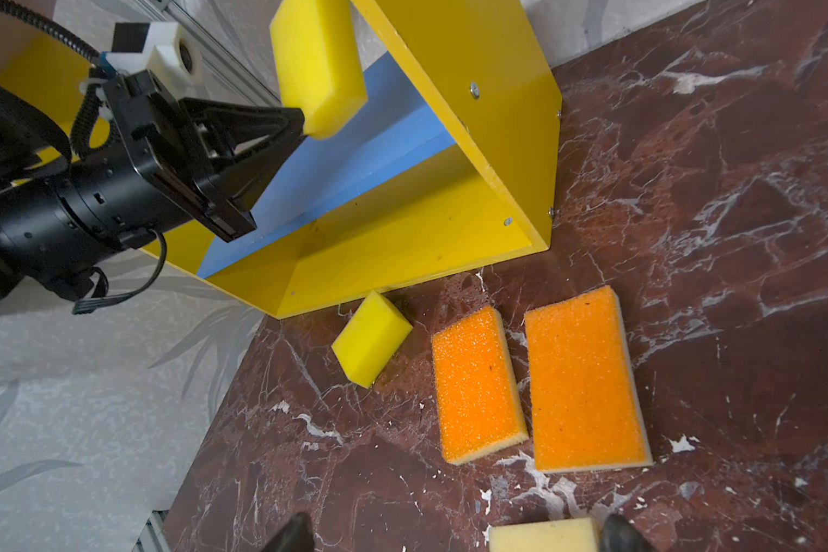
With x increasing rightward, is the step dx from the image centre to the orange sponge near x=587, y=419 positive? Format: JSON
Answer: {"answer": "yes"}
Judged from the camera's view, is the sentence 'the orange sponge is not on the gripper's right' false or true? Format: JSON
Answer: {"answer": "false"}
